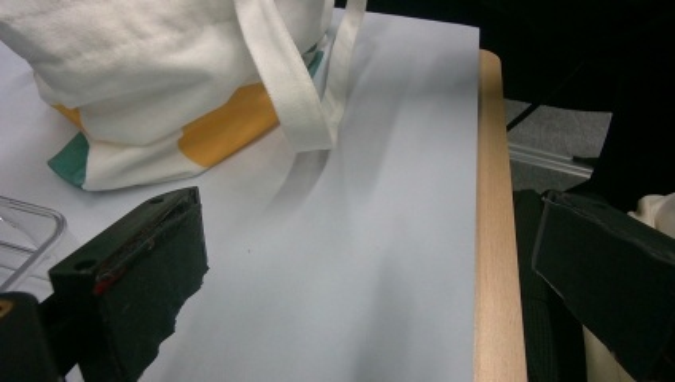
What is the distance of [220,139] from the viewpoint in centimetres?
24.5

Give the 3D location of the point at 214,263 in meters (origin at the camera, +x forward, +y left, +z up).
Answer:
(0.200, 0.072, -0.042)

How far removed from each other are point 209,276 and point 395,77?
0.265 metres

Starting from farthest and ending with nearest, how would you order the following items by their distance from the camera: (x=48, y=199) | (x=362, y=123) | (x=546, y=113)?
(x=546, y=113), (x=362, y=123), (x=48, y=199)

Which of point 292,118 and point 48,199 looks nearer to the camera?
point 292,118

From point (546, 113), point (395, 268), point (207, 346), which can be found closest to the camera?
point (207, 346)

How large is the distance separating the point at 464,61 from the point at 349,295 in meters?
0.310

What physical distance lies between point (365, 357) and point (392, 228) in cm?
8.2

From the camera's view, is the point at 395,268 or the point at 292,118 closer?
the point at 292,118

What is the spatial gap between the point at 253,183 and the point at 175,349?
0.375ft

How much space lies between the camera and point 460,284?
0.655 ft

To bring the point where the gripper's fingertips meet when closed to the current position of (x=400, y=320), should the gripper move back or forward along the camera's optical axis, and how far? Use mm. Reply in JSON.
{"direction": "forward", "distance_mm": 70}

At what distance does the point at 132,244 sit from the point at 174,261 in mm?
12

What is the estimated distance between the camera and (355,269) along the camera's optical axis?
0.202 metres

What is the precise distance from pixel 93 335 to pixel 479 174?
27.3cm

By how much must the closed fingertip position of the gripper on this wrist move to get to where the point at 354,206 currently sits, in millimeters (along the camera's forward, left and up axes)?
(121, -2, -3)

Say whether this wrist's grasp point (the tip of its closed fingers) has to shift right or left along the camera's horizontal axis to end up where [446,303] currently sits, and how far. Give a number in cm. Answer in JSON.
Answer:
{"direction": "right", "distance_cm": 5.1}

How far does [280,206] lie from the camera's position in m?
0.232

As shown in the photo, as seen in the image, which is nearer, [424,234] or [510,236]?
[424,234]

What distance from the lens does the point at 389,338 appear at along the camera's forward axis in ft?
0.579

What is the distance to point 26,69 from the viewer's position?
13.17 inches

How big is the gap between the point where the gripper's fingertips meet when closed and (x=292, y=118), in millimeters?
88

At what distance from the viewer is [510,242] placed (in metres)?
0.240

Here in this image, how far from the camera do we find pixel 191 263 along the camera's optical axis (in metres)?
0.081

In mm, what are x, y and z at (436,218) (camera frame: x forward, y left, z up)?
(232, -66, -18)

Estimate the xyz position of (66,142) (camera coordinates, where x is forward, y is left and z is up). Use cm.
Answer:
(26.4, 21.0, 3.8)

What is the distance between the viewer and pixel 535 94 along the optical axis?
1.204 m
